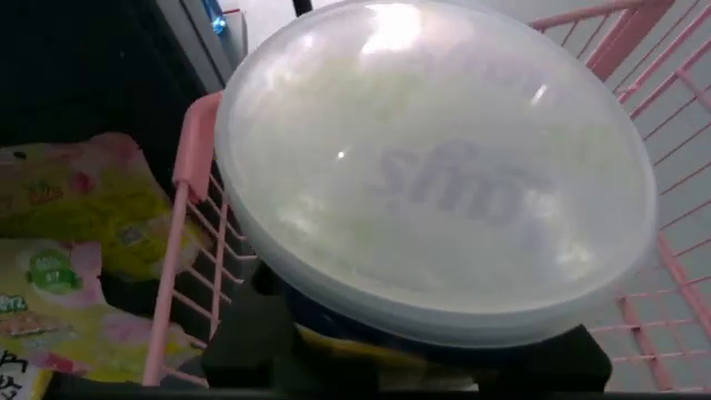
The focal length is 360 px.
Estimate depth: the spot at pixel <113, 179>.
Options: 6 inches | 48 inches | 24 inches | 12 inches
12 inches
The spot at pixel <47, 243> vs the spot at pixel <154, 119>: is the first one farther from the camera?
Options: No | Yes
No
Tell me how far it is between the spot at pixel <74, 300> and the spot at pixel <154, 119>.
Options: 12 inches | 6 inches | 49 inches | 24 inches
6 inches
I need to know: is the spot at pixel <133, 305> nearer the camera than the spot at pixel <104, 76> is?
Options: Yes | No
No
